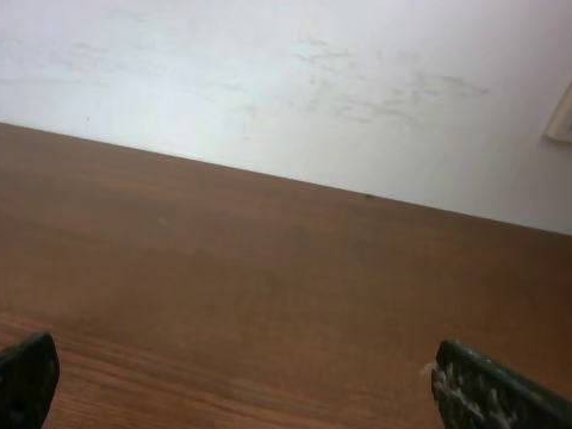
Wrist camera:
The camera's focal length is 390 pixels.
Depth-wise, which is further back, point (286, 138) or point (277, 243)?
Answer: point (286, 138)
How much distance lies between point (196, 111) and point (286, 138), point to point?
Answer: 15cm
Depth of point (549, 81) from the viewer?
Answer: 55cm
